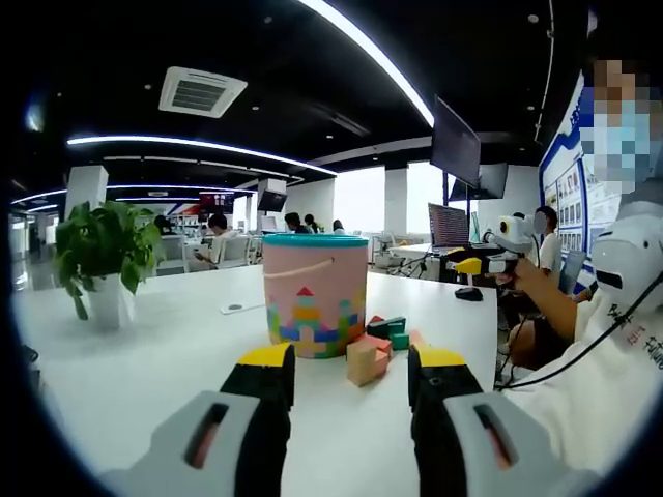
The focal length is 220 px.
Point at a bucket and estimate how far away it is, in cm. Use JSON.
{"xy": [314, 271], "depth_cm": 31.9}
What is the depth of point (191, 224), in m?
4.971
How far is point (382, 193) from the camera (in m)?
5.161
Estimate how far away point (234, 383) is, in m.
0.064
